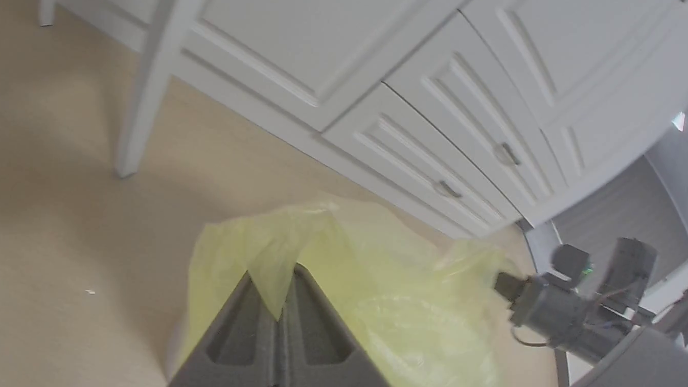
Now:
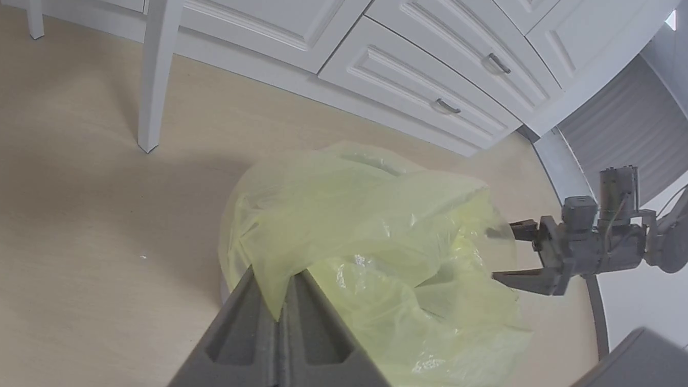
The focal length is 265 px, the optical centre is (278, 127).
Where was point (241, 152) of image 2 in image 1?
[222, 199]
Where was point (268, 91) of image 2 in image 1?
[266, 139]
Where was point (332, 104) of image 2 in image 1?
[330, 165]
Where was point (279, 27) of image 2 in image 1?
[292, 77]
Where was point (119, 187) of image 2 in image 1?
[81, 208]
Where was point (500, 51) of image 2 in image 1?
[514, 141]
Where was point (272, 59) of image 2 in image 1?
[278, 107]
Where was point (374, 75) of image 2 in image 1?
[381, 145]
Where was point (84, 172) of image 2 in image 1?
[49, 181]
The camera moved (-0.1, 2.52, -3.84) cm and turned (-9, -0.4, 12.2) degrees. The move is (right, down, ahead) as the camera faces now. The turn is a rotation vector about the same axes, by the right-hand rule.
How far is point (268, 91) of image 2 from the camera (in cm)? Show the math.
Same point in image 1: (266, 139)
Lens distortion: small
Corrected for the turn = (266, 139) rotated by (9, 0.4, -12.2) degrees = (266, 100)
Disparity in y = 100 - 91 = 9 px, too small to triangulate
Depth by eye: about 63.5 cm
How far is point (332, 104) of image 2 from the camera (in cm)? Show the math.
Same point in image 1: (330, 165)
Lens distortion: small
Corrected for the turn = (330, 165) rotated by (9, 0.4, -12.2) degrees = (334, 112)
Disparity in y = 112 - 104 = 8 px, too small to triangulate
Depth by eye: about 70.1 cm
